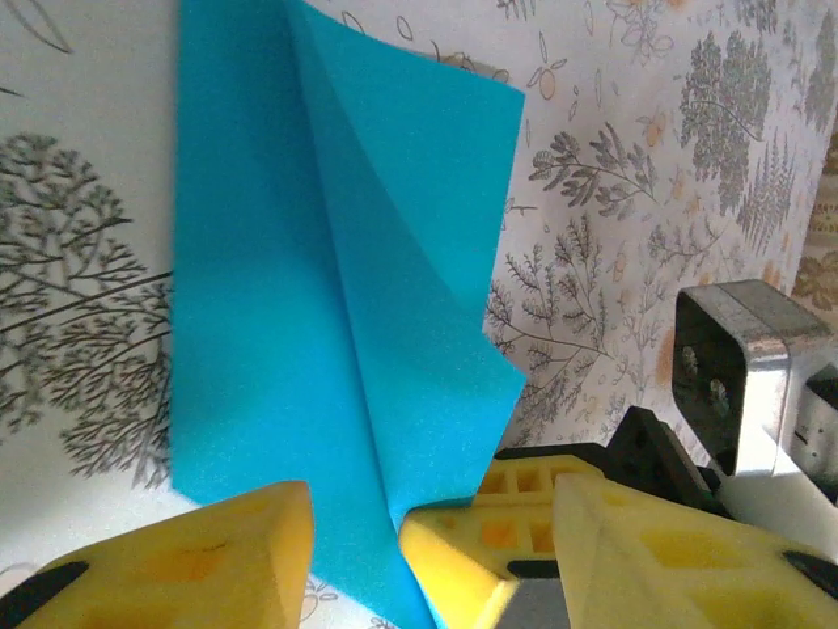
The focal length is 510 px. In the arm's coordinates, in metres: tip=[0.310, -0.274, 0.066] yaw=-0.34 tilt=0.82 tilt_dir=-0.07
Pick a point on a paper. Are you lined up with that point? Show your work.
Paper: at (327, 328)
Where the gripper would land if it went straight down: (298, 426)
Gap right in the image ~ 0.009 m
Gap up in the image ~ 0.023 m
Image right, in the arm's axes = (cos(yaw), sin(yaw)) = (cos(-0.34), sin(-0.34)) = (0.943, -0.333)
Image up, in the arm's axes = (-sin(yaw), cos(yaw)) = (0.333, 0.943)
Move = gap right * image right + gap up * image up = 0.009 * (0.943, -0.333) + 0.023 * (0.333, 0.943) = (0.016, 0.019) m
Goal = tip + move = (0.310, -0.274) + (0.016, 0.019) = (0.326, -0.255) m
Length of the move = sqrt(0.016**2 + 0.019**2) = 0.025 m
Lined up (within 0.02 m)? 0.025 >= 0.02, so no
